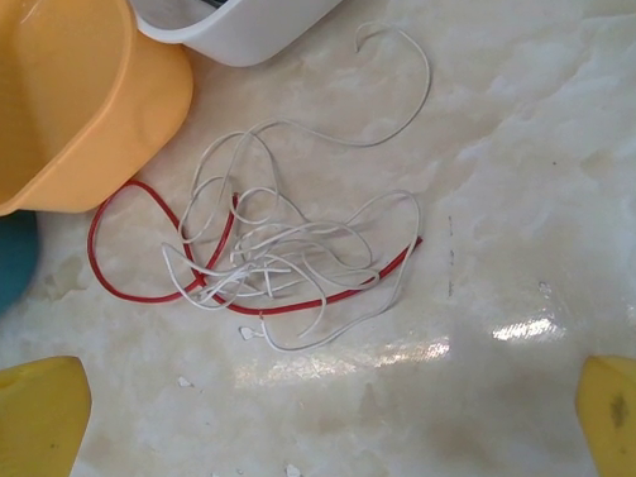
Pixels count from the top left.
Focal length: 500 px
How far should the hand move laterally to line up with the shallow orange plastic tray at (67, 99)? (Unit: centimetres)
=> left 20.0
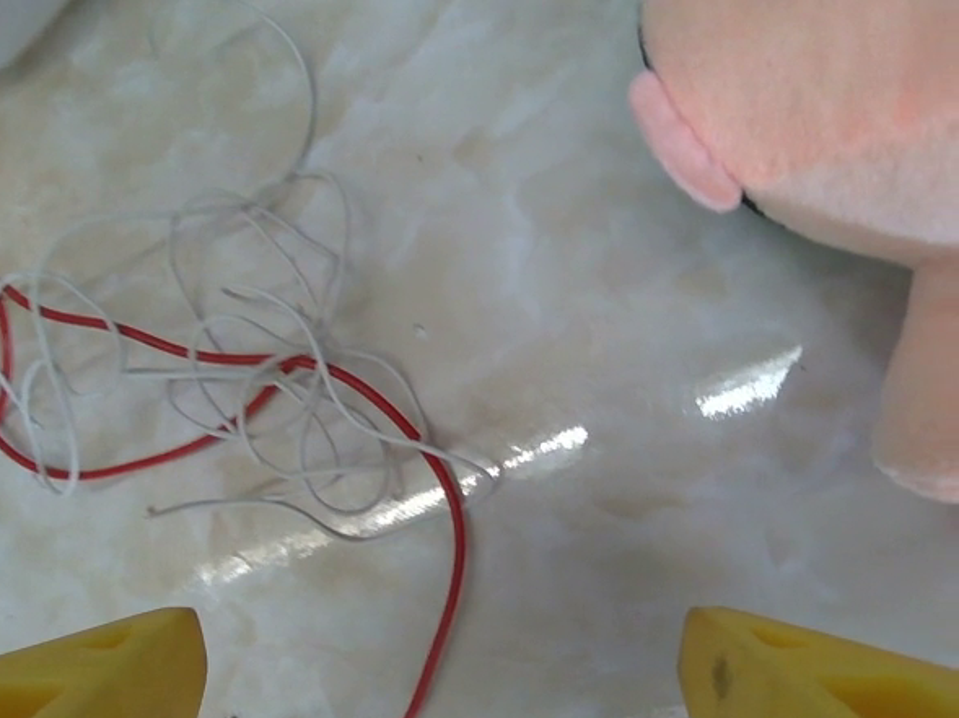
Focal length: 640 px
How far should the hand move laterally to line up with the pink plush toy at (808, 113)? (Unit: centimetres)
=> right 6.1
